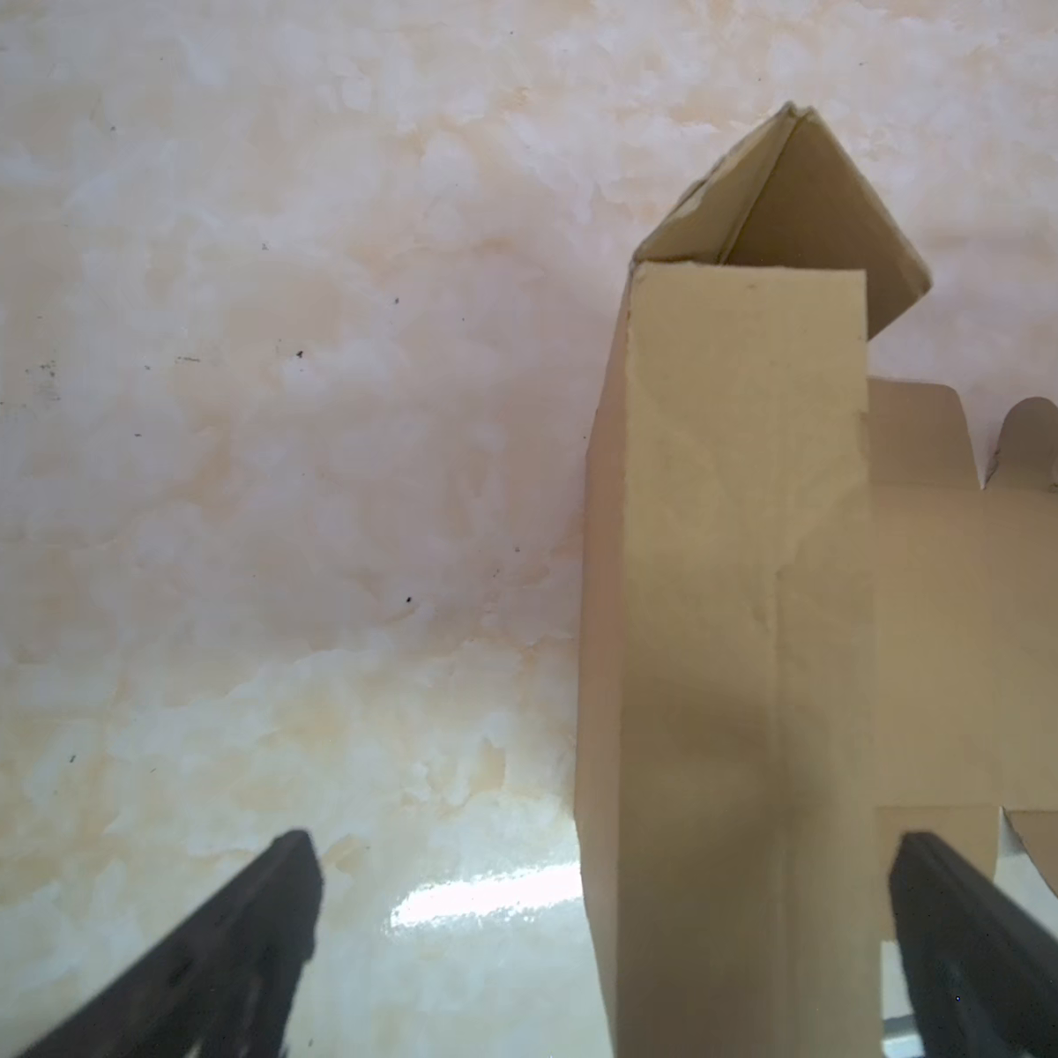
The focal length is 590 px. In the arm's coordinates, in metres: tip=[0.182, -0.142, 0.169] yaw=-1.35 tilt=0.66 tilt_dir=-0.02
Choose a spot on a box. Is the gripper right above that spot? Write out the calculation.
Box: pixel (740, 806)
Where the gripper would land: (538, 721)
Error right in the picture: about 0.027 m
Error up in the picture: about 0.003 m
Picture right, in the arm's axes = (cos(yaw), sin(yaw)) = (cos(-1.35), sin(-1.35)) = (0.219, -0.976)
Picture up, in the arm's axes = (-sin(yaw), cos(yaw)) = (0.976, 0.219)
Move = error right * picture right + error up * picture up = 0.027 * (0.219, -0.976) + 0.003 * (0.976, 0.219) = (0.009, -0.026) m
New position = tip + move = (0.182, -0.142) + (0.009, -0.026) = (0.191, -0.168) m
Length of the move = sqrt(0.009^2 + (-0.026)^2) = 0.028 m
Lined up (within 0.02 m)? 0.028 >= 0.02, so no
